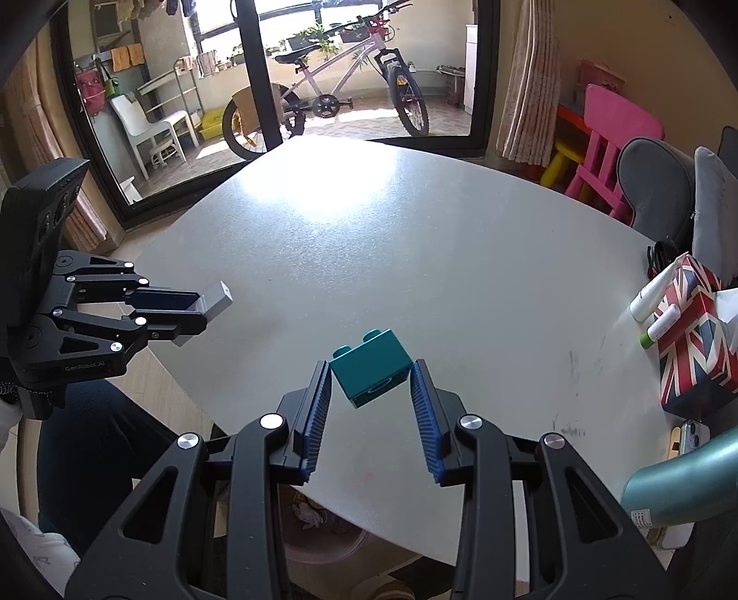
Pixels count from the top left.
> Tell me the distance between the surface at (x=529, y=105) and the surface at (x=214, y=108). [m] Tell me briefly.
That's roughly 2.814 m.
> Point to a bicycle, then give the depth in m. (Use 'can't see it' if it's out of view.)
(x=332, y=96), 1.247 m
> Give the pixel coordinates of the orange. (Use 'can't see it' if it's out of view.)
can't see it
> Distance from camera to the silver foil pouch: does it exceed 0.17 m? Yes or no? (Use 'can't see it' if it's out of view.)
can't see it
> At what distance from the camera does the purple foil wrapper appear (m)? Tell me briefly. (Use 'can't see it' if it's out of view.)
can't see it
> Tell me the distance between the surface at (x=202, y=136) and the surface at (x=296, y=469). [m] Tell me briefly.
Around 3.072 m.
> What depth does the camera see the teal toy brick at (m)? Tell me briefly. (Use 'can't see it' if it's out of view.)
Maybe 0.115 m.
